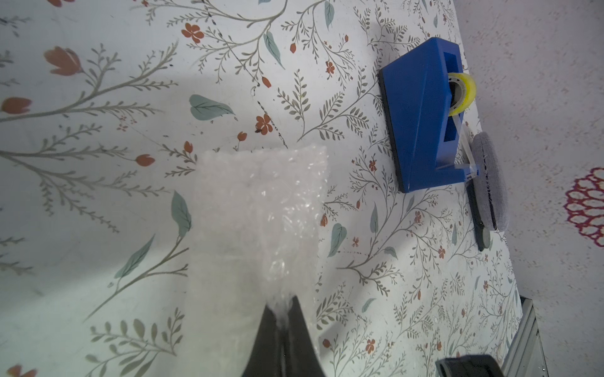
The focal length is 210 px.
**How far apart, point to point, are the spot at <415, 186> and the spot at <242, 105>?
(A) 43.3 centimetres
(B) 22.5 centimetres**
B

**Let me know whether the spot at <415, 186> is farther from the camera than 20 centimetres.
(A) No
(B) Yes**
B

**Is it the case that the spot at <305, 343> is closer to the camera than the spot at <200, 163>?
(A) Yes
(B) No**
A

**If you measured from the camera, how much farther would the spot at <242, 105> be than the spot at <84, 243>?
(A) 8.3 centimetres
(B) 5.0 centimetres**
B

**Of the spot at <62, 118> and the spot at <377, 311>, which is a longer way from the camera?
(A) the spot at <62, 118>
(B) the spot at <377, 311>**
B

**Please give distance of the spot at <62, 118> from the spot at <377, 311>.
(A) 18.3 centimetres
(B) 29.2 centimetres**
B

